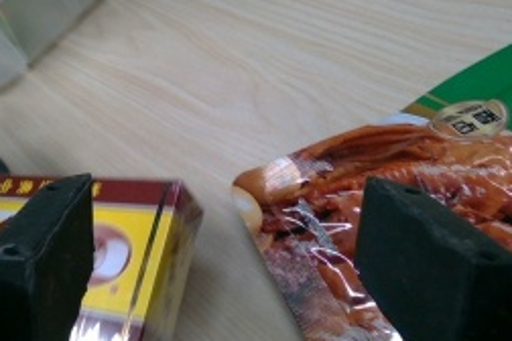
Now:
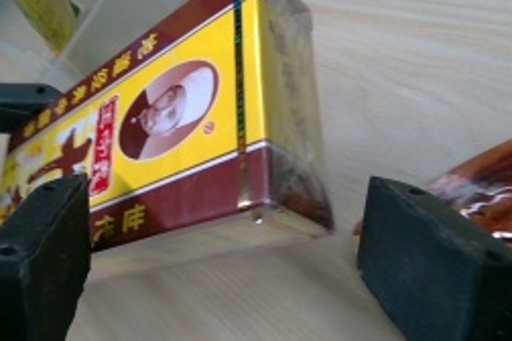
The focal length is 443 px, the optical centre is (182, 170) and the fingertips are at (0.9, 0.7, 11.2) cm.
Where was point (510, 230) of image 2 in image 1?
[341, 188]
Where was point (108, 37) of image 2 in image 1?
[37, 2]
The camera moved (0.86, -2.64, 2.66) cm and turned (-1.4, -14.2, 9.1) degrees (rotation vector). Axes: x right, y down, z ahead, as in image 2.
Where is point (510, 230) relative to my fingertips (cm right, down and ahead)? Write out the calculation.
Match in image 1: (341, 188)
Lens distortion: small
With the camera's turn undone = (341, 188) rotated by (1.4, 14.2, -9.1) degrees = (480, 141)
Parallax in y = 141 − 230 = -89 px
Pixels from centre = 141 − 170 = -29 px
Depth = (focal length × move down − pixels from centre × move ahead) ÷ parallax = (443 × (-2.64) − (-29) × 2.66) ÷ (-89) = (-1169.52 − (-77.14)) ÷ (-89) = -1092.38 ÷ (-89) = 12.3 cm
Right of the camera = (x − centre x) × depth ÷ focal length = (510 − 182) × 12.3 ÷ 443 = 9.1 cm
Down from the camera = (y − centre y) × depth ÷ focal length = (230 − 170) × 12.3 ÷ 443 = 1.7 cm
From the fingertips = (right, down, depth) − fingertips = (9.1, 1.7, 12.3) − (0.9, 0.7, 11.2) = (8.2, 1.0, 1.1) cm
If I closed now, would that point be between the fingertips? no
